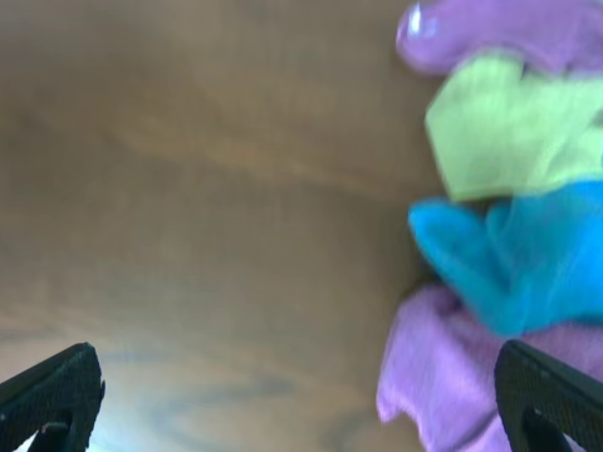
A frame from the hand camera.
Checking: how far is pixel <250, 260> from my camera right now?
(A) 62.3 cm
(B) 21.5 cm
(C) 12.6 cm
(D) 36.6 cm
D

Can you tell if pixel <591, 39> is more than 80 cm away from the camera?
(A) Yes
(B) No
B

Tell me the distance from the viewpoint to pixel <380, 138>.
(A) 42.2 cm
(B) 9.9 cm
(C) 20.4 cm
A

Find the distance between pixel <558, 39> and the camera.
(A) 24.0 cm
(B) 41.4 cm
B

